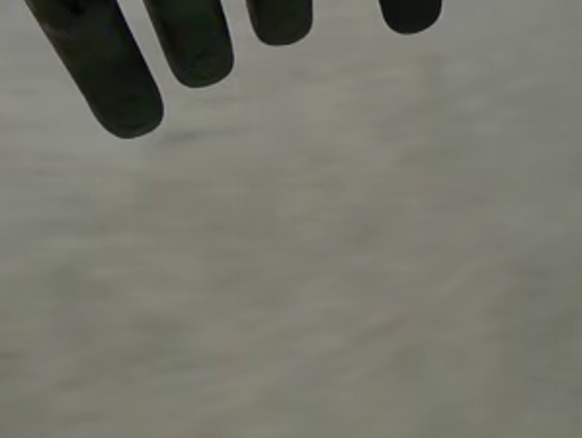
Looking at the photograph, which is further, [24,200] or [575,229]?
[575,229]

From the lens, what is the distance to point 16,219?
2.295 feet

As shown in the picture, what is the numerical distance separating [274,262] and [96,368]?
0.210 m

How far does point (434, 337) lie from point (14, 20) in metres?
0.534

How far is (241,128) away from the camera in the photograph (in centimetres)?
84.7

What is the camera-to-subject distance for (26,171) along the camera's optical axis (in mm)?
720

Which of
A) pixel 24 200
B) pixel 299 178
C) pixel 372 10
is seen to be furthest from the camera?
pixel 372 10

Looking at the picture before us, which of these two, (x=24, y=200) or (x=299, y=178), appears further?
(x=299, y=178)

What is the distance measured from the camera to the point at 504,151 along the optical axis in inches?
41.28

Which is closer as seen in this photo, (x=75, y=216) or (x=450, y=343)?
(x=75, y=216)

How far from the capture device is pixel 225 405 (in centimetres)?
72.4

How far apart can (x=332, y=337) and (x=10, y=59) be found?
400mm

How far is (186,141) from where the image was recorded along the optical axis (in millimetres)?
809

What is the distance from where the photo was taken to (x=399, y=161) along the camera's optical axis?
3.092 feet

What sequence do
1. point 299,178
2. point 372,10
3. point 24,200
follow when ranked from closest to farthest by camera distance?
point 24,200 → point 299,178 → point 372,10

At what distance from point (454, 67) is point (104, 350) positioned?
0.621m

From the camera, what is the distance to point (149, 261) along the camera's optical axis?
29.21 inches

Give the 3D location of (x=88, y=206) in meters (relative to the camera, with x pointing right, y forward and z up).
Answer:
(-0.180, 0.735, 0.010)

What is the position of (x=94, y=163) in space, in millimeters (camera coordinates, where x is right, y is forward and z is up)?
(-178, 754, 50)

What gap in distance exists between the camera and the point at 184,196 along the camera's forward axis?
78.5 centimetres

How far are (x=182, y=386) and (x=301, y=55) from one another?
42.0 cm

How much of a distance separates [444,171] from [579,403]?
353 mm

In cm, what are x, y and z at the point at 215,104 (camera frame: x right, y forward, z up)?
(-7.6, 84.3, 11.9)
